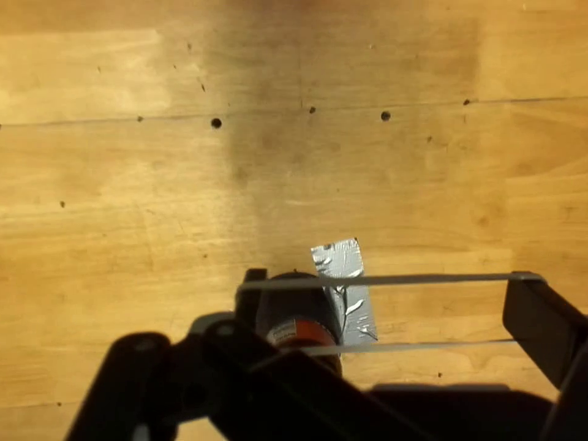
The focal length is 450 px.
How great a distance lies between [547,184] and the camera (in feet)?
1.459

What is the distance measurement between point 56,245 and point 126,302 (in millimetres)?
88

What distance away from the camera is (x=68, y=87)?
1.318 feet

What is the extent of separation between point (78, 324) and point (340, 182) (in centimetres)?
31.2

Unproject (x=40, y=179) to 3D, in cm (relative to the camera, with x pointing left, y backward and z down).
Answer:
(23.7, -42.7, -3.9)

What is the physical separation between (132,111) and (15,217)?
0.158 m

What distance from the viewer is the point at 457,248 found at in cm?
46.5

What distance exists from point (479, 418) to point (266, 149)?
1.179 ft

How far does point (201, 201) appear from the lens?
0.440 m

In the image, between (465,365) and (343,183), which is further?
(465,365)

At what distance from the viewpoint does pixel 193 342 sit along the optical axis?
4.65 inches

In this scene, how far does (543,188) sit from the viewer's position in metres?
0.446

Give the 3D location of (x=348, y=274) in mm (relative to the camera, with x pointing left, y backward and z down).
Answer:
(-58, -470, 56)

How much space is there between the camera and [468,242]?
1.518ft

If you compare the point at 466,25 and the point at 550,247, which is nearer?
the point at 466,25

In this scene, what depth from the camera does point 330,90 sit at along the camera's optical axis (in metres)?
0.409

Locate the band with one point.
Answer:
(430, 280)
